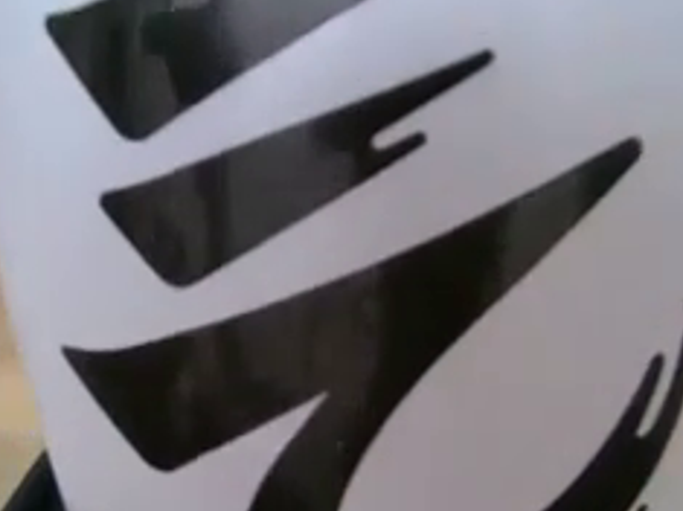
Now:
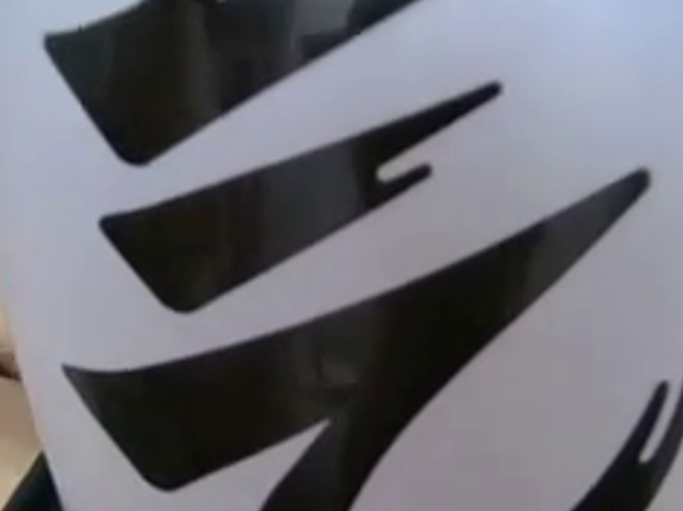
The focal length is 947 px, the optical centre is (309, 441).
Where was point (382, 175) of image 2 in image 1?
moved
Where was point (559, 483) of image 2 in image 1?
moved
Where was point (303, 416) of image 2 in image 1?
moved
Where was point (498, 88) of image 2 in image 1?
moved
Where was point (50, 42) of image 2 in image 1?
on the gripper
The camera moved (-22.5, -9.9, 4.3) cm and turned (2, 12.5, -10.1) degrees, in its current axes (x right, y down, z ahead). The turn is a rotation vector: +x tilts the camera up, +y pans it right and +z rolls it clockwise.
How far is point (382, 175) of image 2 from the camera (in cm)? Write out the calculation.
In image 1: it moved, so can't triangulate
Estimated depth ≈ 5.5 cm
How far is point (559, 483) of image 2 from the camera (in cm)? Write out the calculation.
In image 1: it moved, so can't triangulate
Estimated depth ≈ 6.5 cm
